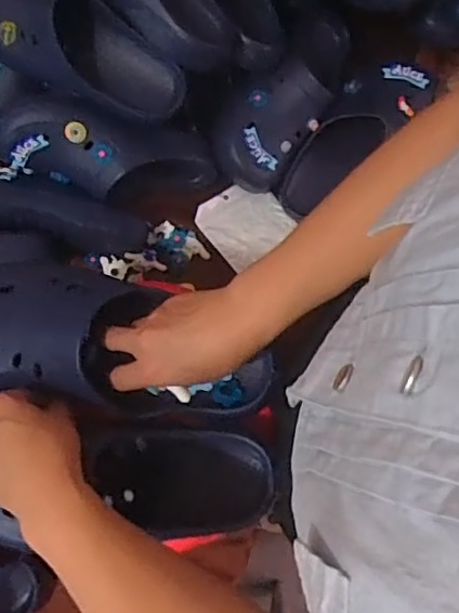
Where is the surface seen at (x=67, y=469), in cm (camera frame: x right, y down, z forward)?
(-10.7, 10.7, 41.4)

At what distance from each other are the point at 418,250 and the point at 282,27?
65.8 centimetres

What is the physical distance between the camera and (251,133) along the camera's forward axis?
0.799 m

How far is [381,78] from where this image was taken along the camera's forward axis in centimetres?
84.0

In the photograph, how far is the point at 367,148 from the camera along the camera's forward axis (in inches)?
32.10

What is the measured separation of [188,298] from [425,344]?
277 mm

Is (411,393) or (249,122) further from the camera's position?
(249,122)

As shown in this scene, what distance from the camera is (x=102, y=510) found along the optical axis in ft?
1.302

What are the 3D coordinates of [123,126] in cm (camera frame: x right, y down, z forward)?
(-13.0, -22.3, 74.3)

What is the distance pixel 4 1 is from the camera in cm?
69.5

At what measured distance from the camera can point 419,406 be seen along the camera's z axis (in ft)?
0.741

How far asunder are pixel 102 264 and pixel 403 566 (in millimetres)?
693

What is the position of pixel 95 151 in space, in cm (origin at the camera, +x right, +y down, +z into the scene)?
(-16.4, -19.1, 73.9)

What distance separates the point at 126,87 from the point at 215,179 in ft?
0.601

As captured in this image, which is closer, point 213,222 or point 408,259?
point 408,259

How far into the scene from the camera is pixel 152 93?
2.377 ft

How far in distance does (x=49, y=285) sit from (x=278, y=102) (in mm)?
426

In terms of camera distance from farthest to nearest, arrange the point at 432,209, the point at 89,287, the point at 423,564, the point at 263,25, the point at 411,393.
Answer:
the point at 263,25
the point at 89,287
the point at 432,209
the point at 411,393
the point at 423,564

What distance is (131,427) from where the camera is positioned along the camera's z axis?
19.88 inches

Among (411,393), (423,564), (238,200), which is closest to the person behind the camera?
(423,564)

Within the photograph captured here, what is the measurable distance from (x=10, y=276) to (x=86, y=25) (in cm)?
32.1

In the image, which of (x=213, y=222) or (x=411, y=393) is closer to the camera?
(x=411, y=393)

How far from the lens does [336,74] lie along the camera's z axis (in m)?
0.827
